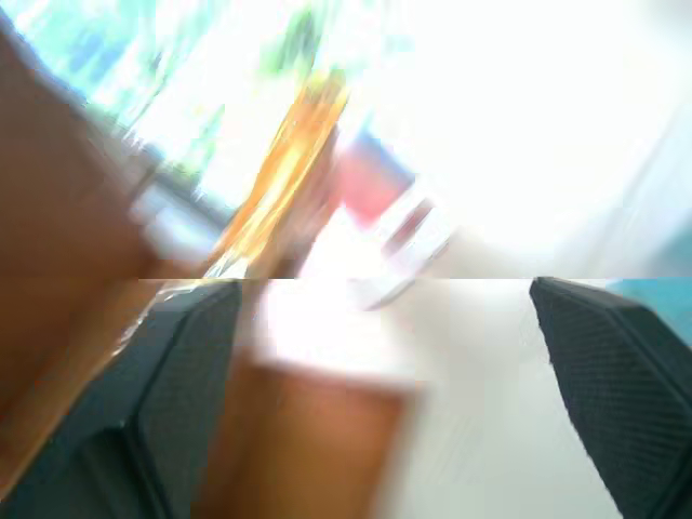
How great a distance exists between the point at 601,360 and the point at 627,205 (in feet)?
0.91

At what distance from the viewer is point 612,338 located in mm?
73

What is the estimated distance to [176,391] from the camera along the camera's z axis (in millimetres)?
66

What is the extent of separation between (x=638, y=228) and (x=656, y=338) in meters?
0.27

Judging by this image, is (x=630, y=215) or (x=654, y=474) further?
(x=630, y=215)

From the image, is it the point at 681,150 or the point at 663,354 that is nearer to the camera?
the point at 663,354

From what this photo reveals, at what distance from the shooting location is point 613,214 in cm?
30.4

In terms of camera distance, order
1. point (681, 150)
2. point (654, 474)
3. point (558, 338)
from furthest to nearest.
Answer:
point (681, 150)
point (558, 338)
point (654, 474)

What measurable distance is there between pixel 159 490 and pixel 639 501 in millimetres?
74

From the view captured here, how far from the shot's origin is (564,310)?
9.0 cm

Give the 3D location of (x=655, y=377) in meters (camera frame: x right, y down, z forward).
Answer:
(0.046, 0.017, 0.063)

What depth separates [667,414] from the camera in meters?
0.06

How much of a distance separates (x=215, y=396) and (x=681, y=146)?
351 millimetres

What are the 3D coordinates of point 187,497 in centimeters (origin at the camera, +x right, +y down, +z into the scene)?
(-2.6, 4.0, 7.0)

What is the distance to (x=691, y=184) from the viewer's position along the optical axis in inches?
11.01

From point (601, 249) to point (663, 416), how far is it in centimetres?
27.4

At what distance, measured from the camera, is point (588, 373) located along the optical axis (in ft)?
0.27

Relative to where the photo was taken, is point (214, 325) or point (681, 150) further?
point (681, 150)

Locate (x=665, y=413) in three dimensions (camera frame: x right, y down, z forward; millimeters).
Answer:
(46, 22, 61)

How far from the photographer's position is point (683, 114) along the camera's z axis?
0.30m

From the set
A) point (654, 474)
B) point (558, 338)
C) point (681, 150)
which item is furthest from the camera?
point (681, 150)

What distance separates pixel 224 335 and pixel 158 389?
29 mm

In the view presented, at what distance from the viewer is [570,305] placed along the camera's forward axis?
0.287 ft
